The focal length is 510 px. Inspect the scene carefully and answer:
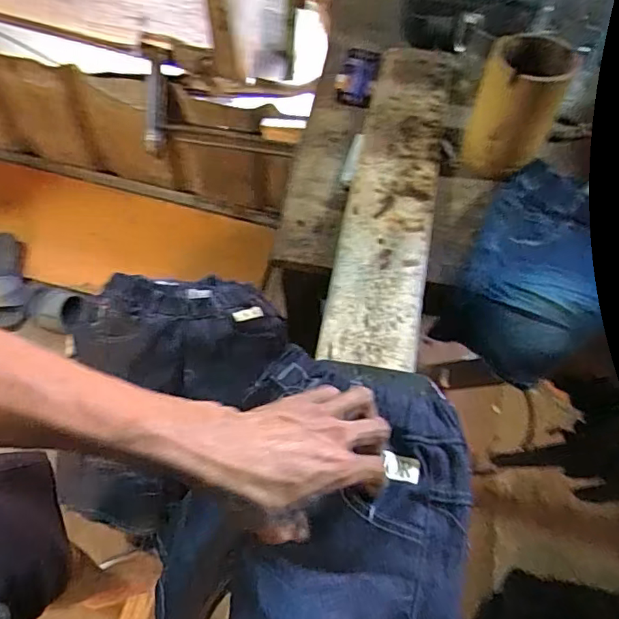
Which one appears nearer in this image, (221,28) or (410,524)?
(410,524)

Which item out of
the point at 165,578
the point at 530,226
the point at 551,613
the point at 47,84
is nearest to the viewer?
the point at 165,578

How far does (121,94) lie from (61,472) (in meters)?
1.046

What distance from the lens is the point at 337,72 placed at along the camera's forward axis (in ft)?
2.475

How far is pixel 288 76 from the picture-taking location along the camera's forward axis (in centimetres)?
140.6

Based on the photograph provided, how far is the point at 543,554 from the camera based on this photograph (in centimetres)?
127.7

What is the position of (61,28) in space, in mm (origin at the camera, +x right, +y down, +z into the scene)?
(-650, -734, 1343)

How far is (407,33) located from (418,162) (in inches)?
10.84

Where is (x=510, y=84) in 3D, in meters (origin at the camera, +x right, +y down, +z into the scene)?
(0.217, -0.243, 0.556)

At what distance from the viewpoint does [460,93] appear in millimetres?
776

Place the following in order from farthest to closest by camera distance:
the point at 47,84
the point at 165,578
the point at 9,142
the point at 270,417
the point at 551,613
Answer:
the point at 9,142, the point at 47,84, the point at 551,613, the point at 165,578, the point at 270,417

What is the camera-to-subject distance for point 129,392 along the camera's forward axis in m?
0.325

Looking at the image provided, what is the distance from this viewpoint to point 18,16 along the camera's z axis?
1328mm

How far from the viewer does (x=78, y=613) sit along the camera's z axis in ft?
3.865

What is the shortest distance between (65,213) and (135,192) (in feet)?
0.754

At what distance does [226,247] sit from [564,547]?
124.3 centimetres

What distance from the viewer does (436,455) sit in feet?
1.469

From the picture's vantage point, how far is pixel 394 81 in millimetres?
731

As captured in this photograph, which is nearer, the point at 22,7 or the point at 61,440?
the point at 61,440

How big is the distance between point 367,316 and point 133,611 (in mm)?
1060

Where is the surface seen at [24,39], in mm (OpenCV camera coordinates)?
(-818, -773, 1472)

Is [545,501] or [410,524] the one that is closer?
[410,524]

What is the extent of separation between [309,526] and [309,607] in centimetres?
5.6
